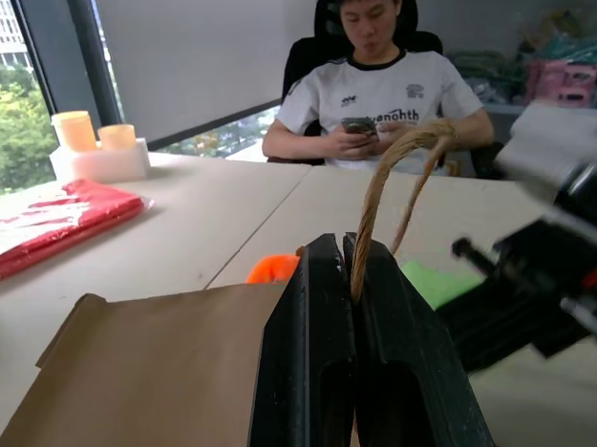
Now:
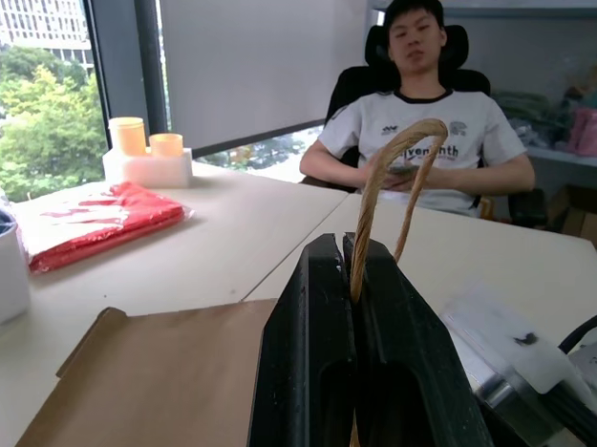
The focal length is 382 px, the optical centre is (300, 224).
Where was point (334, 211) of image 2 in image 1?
[299, 184]
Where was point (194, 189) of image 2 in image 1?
[153, 179]
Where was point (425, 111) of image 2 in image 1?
[381, 77]
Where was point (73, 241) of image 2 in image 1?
[24, 245]
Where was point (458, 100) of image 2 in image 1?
[412, 62]
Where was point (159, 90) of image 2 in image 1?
[106, 82]
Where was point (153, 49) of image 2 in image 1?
[93, 39]
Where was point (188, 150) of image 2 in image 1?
[142, 140]
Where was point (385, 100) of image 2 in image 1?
[339, 70]
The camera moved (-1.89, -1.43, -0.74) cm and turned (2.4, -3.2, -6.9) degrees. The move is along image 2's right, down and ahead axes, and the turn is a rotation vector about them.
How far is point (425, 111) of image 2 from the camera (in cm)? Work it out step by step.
In image 1: (381, 77)
Lens distortion: small
Corrected for the turn = (381, 77) rotated by (-2.4, 3.2, 6.9) degrees = (418, 105)
Shift in x = 418 - 425 = -7 px, too small to triangulate
Depth by eye ~ 106.0 cm
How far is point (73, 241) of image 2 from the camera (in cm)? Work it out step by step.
In image 1: (24, 245)
Lens distortion: small
Corrected for the turn = (24, 245) rotated by (-2.4, 3.2, 6.9) degrees = (53, 229)
Shift in x = 53 - 73 = -20 px
Pixels from centre = 53 - 300 = -247 px
Depth = (focal length * move right - pixels from centre * move ahead) / shift = (382 * (-1.89) - (-247) * (-0.74)) / (-20) = (-721.98 - 182.78) / (-20) = -904.76 / (-20) = 45.2 cm
